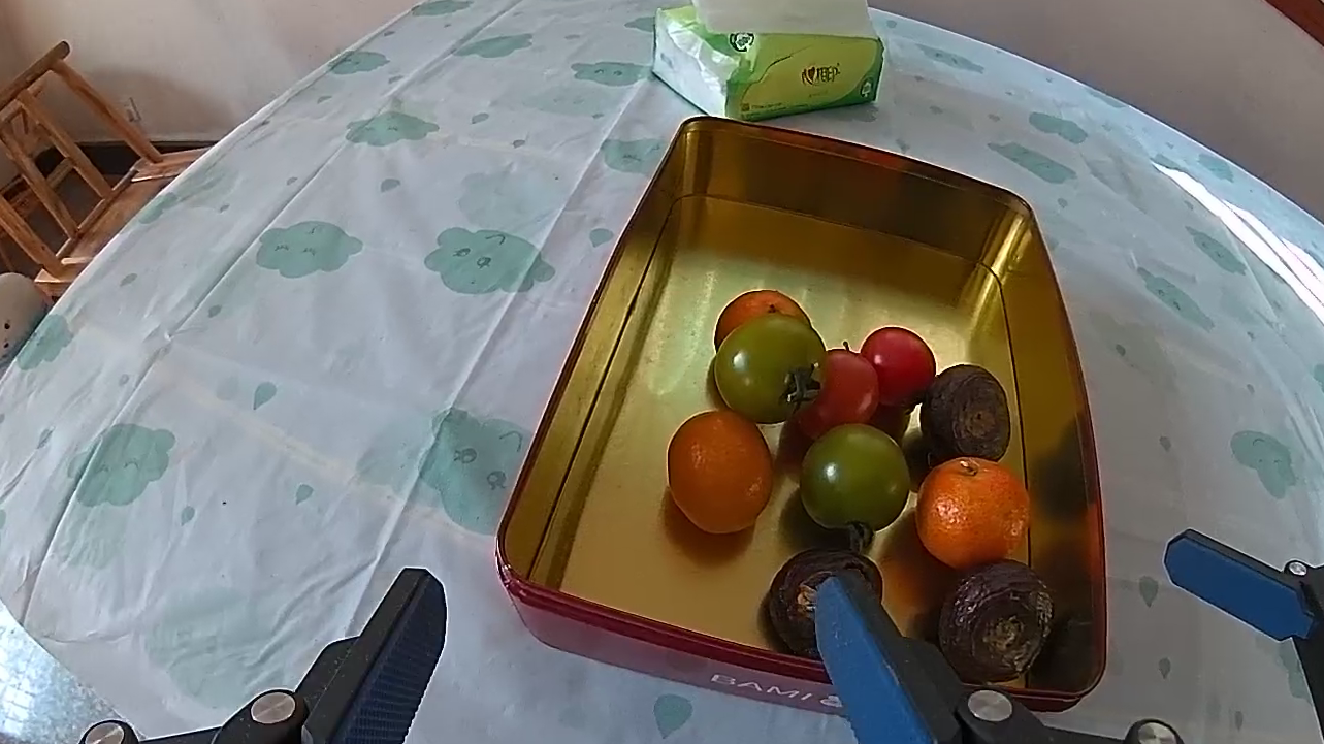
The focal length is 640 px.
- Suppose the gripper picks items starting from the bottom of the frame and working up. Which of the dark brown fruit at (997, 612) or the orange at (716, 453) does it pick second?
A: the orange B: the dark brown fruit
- A: the orange
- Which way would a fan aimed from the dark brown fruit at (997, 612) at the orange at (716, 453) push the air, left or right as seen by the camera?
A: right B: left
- B: left
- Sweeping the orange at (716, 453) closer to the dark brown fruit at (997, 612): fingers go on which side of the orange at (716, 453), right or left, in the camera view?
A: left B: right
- A: left
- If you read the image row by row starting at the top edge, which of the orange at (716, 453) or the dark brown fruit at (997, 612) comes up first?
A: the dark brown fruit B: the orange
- B: the orange
